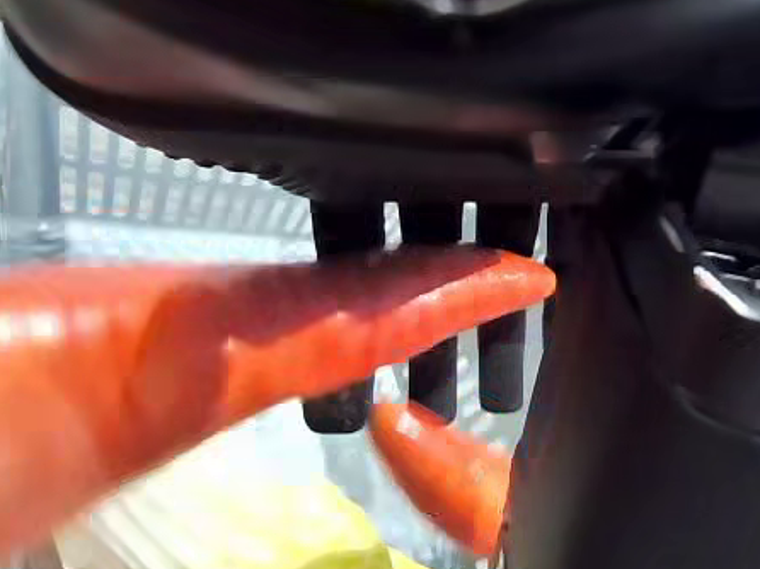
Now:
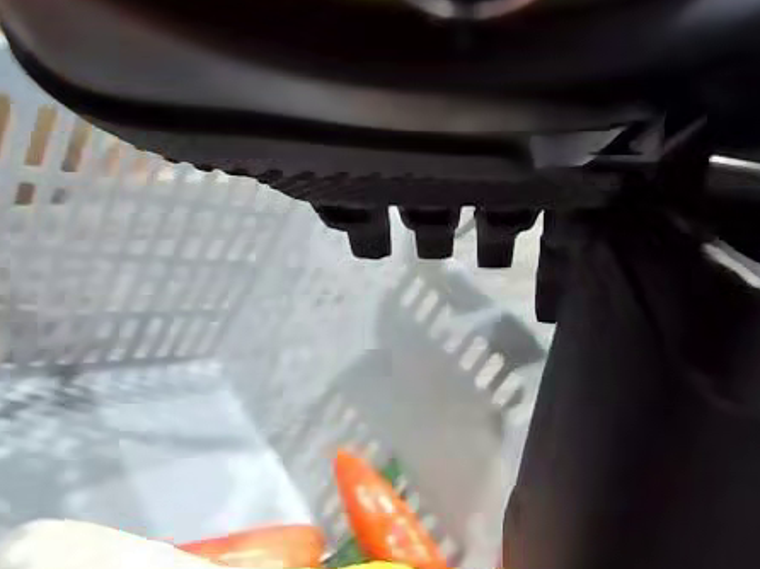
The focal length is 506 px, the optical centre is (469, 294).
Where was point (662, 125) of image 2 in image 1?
on the gripper
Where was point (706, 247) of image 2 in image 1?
on the gripper
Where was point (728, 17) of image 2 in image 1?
on the gripper
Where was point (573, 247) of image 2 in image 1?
on the gripper
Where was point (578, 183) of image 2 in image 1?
on the gripper
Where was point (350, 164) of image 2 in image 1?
on the gripper
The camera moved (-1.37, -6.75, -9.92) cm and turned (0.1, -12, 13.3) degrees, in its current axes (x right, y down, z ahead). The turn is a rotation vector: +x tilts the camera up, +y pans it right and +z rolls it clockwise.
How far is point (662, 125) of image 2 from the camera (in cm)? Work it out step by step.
Match in image 1: it moves with the camera, so can't triangulate
Depth by eye ≈ 5.5 cm
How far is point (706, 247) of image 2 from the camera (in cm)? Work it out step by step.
Match in image 1: it moves with the camera, so can't triangulate
Depth by eye ≈ 4.8 cm
